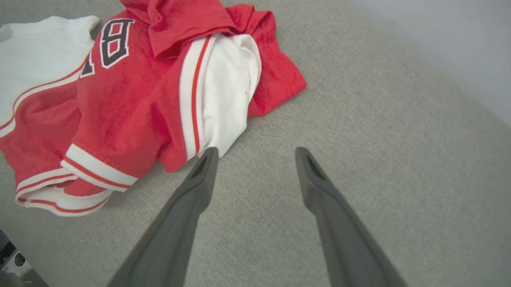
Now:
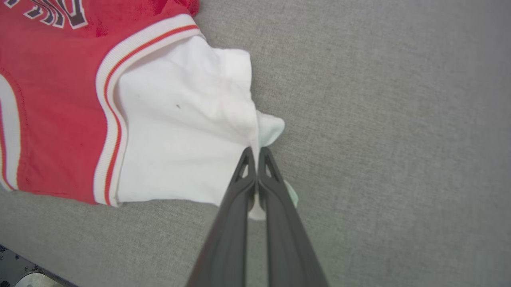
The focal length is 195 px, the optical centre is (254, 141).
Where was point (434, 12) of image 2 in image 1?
[426, 227]
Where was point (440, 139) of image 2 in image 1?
out of view
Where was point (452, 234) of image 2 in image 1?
out of view
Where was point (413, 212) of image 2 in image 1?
out of view
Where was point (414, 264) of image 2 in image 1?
out of view
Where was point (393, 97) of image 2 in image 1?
out of view
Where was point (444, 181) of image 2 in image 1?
out of view
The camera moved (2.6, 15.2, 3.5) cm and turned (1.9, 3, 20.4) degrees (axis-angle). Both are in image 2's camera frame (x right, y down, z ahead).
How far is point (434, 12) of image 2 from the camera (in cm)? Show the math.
Same point in image 1: (426, 227)
Lens distortion: too large to triangulate
Estimated depth ≈ 17.1 cm
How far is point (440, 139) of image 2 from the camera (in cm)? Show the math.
Same point in image 1: out of view, so can't triangulate
Estimated depth ≈ 14.2 cm
